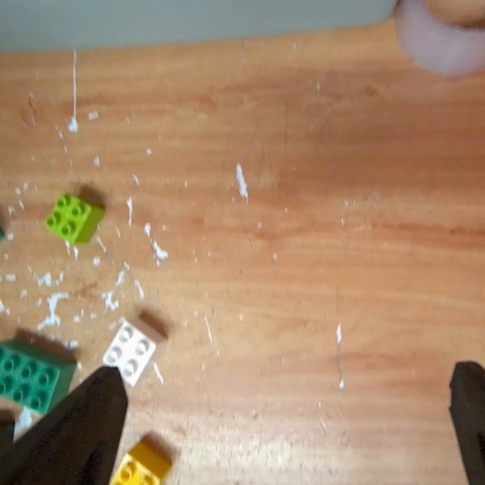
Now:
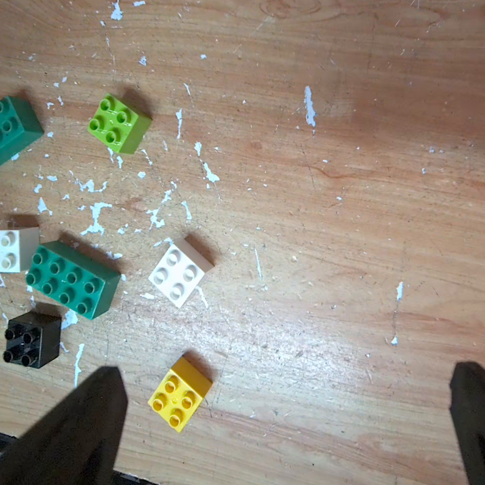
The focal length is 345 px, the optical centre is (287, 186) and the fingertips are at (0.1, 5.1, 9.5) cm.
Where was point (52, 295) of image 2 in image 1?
[5, 394]
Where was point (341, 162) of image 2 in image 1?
[273, 224]
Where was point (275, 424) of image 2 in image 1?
out of view
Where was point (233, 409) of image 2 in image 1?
out of view
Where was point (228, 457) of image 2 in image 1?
out of view
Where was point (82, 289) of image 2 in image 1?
[36, 383]
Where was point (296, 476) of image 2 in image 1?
out of view
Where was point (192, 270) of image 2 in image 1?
[144, 344]
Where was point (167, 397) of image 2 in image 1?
out of view
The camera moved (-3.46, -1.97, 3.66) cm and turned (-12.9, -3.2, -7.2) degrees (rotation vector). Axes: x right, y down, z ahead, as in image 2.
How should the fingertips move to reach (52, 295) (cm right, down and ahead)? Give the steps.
Same point in image 1: (5, 394)
Lens distortion: small, but non-square pixels can throw off triangulation
Estimated depth ≈ 26.4 cm
Right of the camera ≈ -18.0 cm
Down from the camera ≈ 7.8 cm
Offset = (right, down, depth) − fingertips = (-18.0, 7.8, 26.4) − (0.1, 5.1, 9.5) = (-18.1, 2.7, 16.9) cm
If I closed now, would that point be between the fingertips? no
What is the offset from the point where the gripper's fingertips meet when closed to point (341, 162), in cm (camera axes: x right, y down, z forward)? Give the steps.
Same point in image 1: (273, 224)
Lens distortion: small
Corrected for the turn = (273, 224) rotated by (12.9, 3.2, 7.2) degrees = (293, 145)
Shift in x = 293 − 341 = -48 px
Pixels from centre = 293 − 287 = 6 px
Depth = (focal length × move right − pixels from centre × move ahead) ÷ shift = (345 × (-3.46) − 6 × 3.66) ÷ (-48) = (-1193.7 − 21.96) ÷ (-48) = -1215.66 ÷ (-48) = 25.3 cm
Right of the camera ≈ 4.0 cm
Down from the camera ≈ -1.6 cm
Offset = (right, down, depth) − fingertips = (4.0, -1.6, 25.3) − (0.1, 5.1, 9.5) = (3.9, -6.7, 15.8) cm
If I closed now, would that point be between the fingertips? no
